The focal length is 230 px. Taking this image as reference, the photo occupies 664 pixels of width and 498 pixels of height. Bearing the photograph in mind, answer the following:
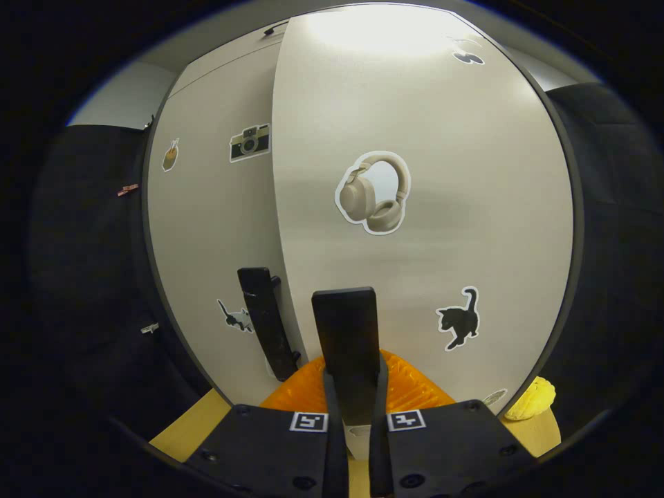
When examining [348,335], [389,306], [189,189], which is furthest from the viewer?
[189,189]

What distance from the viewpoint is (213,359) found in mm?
280

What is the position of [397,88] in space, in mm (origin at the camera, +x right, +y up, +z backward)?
(38, 118, -102)

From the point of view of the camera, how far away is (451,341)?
5.06 inches

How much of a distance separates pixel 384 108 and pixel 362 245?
96 mm

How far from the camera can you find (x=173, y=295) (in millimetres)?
267

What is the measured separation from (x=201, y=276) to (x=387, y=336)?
24.1cm

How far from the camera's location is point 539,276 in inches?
4.29

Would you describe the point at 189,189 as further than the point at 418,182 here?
Yes

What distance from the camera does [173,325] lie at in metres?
0.281

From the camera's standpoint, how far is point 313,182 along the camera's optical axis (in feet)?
0.392

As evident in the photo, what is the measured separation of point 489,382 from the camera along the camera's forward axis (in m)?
0.135

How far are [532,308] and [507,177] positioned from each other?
118mm

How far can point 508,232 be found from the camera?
109 mm

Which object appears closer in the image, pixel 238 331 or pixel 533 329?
pixel 533 329

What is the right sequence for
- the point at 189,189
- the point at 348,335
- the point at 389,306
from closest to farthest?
1. the point at 348,335
2. the point at 389,306
3. the point at 189,189

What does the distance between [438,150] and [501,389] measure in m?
0.270

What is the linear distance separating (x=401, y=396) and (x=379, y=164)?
13.3 cm

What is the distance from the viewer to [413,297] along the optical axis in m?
0.125

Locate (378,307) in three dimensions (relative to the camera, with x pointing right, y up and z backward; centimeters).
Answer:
(2.8, -4.1, -13.0)

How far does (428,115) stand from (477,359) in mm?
207

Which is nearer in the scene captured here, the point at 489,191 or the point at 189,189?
the point at 489,191

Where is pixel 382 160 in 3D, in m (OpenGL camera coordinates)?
(0.027, 0.057, -0.113)
